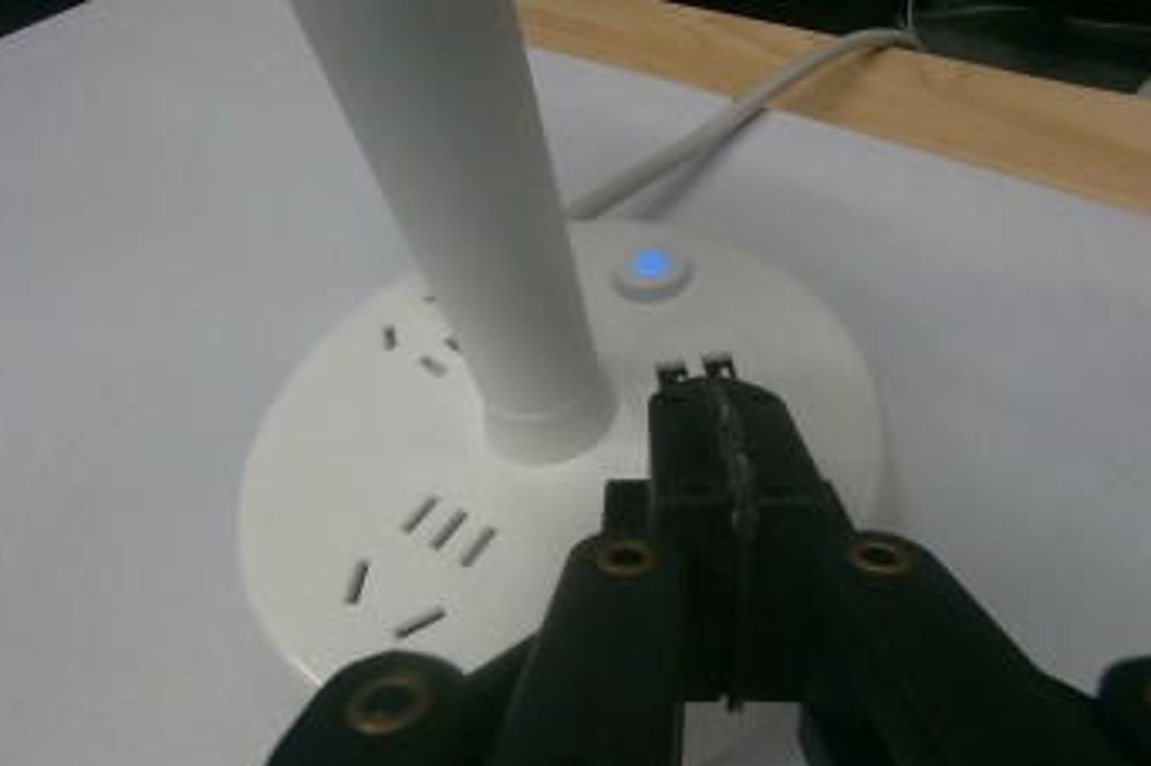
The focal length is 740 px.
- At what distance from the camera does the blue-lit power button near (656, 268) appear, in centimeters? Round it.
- Around 15 cm.
